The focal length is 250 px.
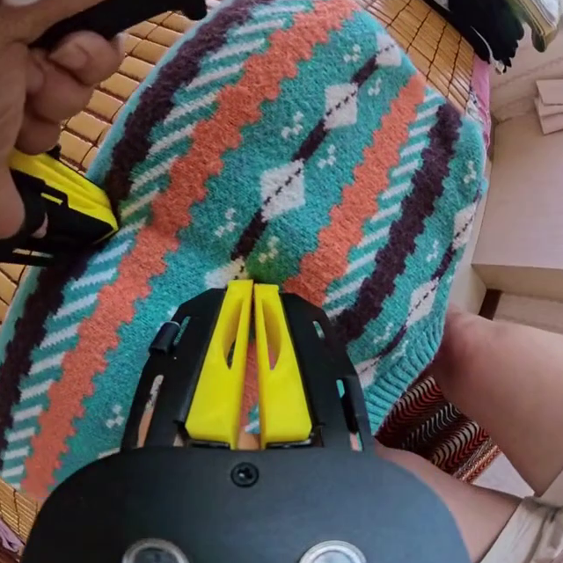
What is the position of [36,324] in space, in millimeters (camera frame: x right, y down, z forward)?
(-169, 31, 116)

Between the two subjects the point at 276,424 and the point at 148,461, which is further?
the point at 276,424

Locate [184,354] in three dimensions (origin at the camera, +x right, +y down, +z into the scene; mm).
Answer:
(-33, 25, 78)

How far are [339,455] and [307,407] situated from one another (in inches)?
0.79

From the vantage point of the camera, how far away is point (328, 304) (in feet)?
0.513

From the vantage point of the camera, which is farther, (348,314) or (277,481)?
(348,314)

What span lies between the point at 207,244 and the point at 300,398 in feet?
0.344

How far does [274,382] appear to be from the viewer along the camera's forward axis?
0.245 ft

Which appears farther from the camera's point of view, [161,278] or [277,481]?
[161,278]

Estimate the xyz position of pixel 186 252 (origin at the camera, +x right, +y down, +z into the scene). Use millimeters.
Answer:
(-57, -17, 141)

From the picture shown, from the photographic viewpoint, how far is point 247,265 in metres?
0.148

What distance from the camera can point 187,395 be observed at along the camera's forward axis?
6.6 centimetres

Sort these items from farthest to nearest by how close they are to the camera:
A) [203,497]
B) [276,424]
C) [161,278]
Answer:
[161,278], [276,424], [203,497]

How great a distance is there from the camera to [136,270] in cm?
13.3

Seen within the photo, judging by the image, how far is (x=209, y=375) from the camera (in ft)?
0.243

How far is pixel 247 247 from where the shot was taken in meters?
0.145

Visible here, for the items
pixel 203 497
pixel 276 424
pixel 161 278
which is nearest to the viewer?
pixel 203 497

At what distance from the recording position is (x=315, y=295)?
15.4cm

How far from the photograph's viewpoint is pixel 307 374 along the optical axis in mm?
77

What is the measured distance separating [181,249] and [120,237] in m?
0.042

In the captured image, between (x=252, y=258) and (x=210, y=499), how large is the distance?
124mm

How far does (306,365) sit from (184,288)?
9.3cm
